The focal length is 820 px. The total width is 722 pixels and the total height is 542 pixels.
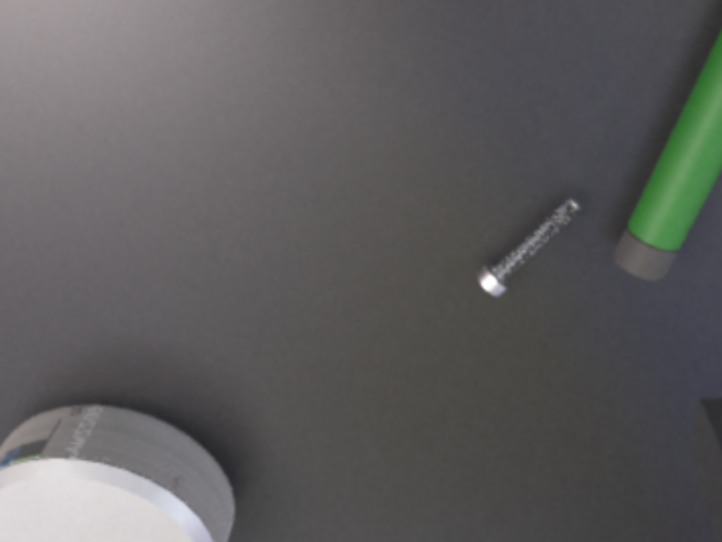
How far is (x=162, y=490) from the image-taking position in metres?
0.263

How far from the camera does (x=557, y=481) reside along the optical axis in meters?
0.290

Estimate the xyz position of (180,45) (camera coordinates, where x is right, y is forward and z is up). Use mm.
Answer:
(-46, 226, 58)

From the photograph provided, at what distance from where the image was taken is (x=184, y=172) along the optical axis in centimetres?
24.3

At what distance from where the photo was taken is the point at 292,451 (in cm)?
29.3

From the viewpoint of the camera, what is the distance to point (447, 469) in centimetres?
29.1

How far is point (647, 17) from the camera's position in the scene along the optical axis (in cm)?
21.0

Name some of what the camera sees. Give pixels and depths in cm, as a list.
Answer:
- can (100, 520): 26.7 cm
- bolt (525, 249): 23.8 cm

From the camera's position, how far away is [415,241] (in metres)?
0.247

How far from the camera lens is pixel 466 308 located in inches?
10.13
